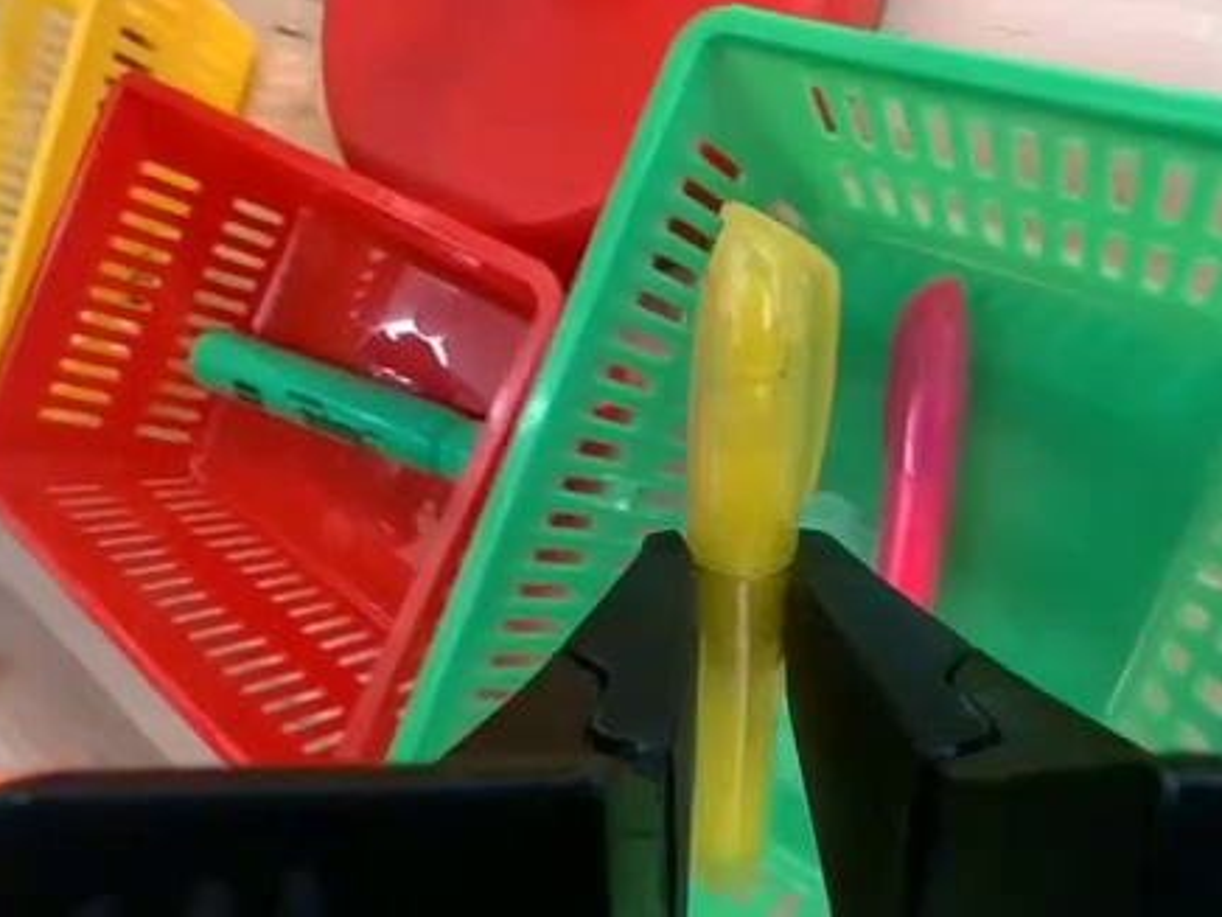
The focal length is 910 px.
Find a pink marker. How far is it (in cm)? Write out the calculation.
Position in the image: (926, 399)
Endpoints: (887, 441), (957, 445)
Size in the image = √((957 - 887)² + (445 - 441)²) = 70 px
Actual size ≈ 1.3 cm
Depth = focal length · actual size / size in the image = 910 · 1.3 / 70 = 16.9 cm
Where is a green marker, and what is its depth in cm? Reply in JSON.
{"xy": [309, 394], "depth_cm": 23.0}
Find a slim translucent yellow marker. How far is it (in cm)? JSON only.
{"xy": [769, 309], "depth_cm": 9.3}
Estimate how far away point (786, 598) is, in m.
0.093
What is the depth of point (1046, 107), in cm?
12.3
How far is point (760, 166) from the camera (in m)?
0.168
